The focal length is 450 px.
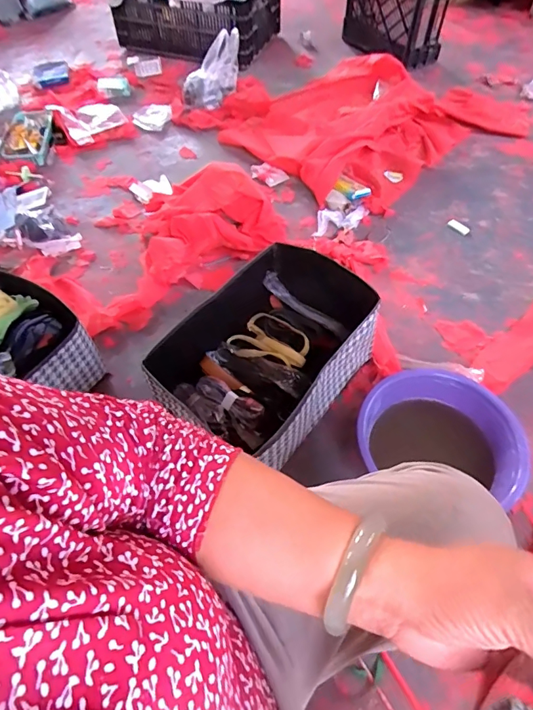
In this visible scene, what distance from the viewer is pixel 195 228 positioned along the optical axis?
3.880ft

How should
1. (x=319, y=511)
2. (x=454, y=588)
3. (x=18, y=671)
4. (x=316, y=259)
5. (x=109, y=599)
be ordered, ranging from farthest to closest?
1. (x=316, y=259)
2. (x=319, y=511)
3. (x=454, y=588)
4. (x=109, y=599)
5. (x=18, y=671)

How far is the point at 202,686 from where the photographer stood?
0.221 metres

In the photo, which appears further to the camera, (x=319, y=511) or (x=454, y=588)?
(x=319, y=511)

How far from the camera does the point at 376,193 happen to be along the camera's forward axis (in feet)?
4.406

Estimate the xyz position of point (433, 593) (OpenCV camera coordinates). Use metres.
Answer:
(0.090, 0.129, 0.244)

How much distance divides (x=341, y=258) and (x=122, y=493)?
1.017 m

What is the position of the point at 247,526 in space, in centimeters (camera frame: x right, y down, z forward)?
(-1.2, 10.8, 28.4)

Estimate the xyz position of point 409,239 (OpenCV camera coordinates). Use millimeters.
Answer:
(400, -323, 1258)

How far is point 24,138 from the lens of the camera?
5.269 feet

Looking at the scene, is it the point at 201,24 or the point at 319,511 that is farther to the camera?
the point at 201,24

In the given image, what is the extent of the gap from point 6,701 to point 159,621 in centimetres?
8.0

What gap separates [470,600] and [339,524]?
79mm

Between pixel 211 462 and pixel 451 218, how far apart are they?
4.111ft

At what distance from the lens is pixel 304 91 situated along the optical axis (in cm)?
165.9

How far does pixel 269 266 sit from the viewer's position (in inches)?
40.20

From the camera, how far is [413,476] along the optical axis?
435mm

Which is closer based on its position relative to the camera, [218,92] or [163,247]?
[163,247]

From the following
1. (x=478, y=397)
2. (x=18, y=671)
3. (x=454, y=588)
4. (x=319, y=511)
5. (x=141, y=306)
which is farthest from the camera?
(x=141, y=306)

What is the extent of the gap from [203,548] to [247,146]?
145.3 cm

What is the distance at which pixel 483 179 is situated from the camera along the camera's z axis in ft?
4.547

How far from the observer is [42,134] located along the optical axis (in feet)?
5.460

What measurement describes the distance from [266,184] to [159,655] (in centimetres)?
139.2
